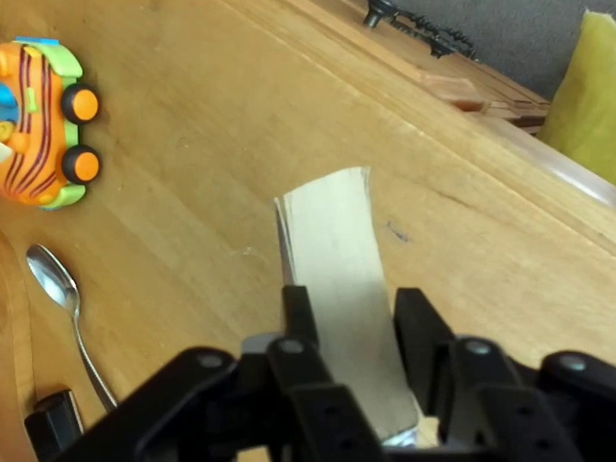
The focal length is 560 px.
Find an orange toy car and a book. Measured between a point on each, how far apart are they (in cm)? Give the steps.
Orange toy car: pixel (40, 167), depth: about 38.9 cm
Book: pixel (326, 233), depth: about 18.4 cm
Gap in the image plane: about 18.1 cm
Depth gap = 38.9 - 18.4 = 20.5 cm
Distance = sqrt(gap in the image plane^2 + depth gap^2) = sqrt(18.1^2 + 20.5^2) = 27.3 cm
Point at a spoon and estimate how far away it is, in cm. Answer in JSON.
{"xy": [47, 267], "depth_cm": 46.0}
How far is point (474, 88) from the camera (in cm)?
40.5
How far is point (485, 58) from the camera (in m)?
0.925
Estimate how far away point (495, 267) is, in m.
0.267
